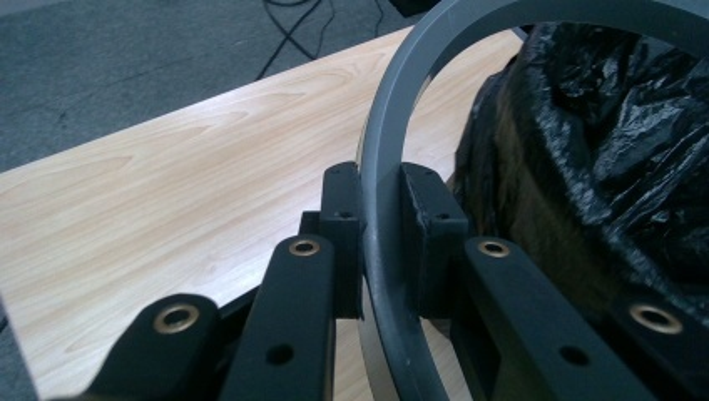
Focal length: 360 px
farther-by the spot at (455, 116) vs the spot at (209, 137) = 0.10 meters.
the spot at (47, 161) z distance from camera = 0.39 meters.
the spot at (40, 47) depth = 1.17 meters.
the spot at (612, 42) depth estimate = 0.26 meters.
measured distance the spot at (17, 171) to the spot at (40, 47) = 1.13 meters.
